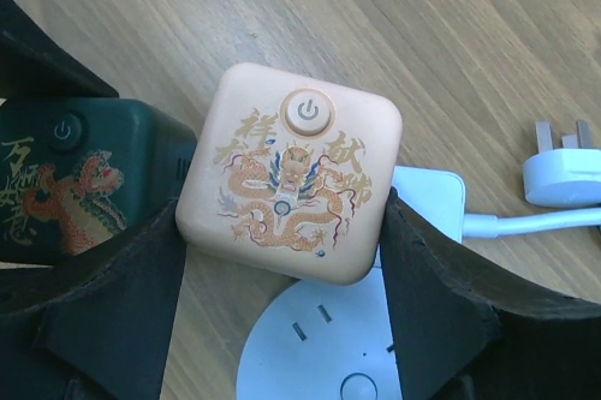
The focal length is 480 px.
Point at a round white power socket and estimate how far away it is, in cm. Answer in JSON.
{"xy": [334, 372], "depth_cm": 19.4}
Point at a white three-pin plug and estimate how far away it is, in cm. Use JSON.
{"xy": [569, 171], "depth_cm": 19.8}
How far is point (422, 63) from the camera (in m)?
0.239
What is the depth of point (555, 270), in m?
0.223
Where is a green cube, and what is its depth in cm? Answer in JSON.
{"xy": [64, 186], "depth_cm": 15.1}
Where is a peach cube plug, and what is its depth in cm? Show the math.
Pixel: (292, 171)
Edges: (196, 150), (385, 198)
Span in pixels = √((385 − 196)² + (198 − 150)²) = 195 px
True span ≈ 5.5 cm
Distance from the camera = focal length × true span / span in pixels = 480 × 5.5 / 195 = 13.5 cm
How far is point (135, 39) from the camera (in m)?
0.249
